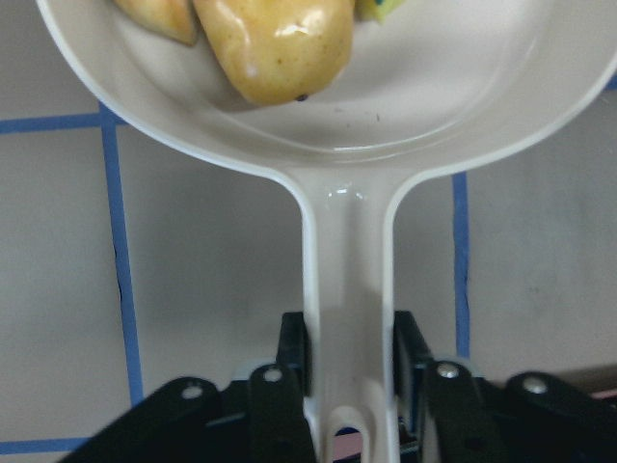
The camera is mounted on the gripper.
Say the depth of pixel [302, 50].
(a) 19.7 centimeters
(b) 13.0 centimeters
a
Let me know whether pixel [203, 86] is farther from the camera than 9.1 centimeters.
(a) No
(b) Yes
b
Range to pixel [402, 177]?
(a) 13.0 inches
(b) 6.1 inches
b
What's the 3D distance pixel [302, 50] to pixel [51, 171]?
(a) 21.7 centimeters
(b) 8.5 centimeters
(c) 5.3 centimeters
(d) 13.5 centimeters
a
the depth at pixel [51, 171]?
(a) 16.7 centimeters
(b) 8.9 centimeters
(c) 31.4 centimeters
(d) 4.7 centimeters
c
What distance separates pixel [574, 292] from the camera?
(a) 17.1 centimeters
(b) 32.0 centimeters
b
